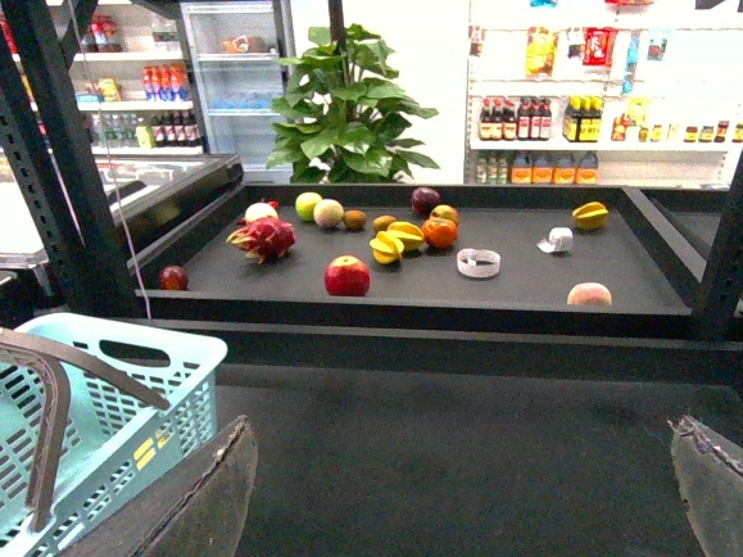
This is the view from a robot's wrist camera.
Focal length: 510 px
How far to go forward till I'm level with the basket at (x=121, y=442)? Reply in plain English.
Measured along the approach axis, the fingertips are short of the basket at (x=121, y=442) by 252 millimetres.
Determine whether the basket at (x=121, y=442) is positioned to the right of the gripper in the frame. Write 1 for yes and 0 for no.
0
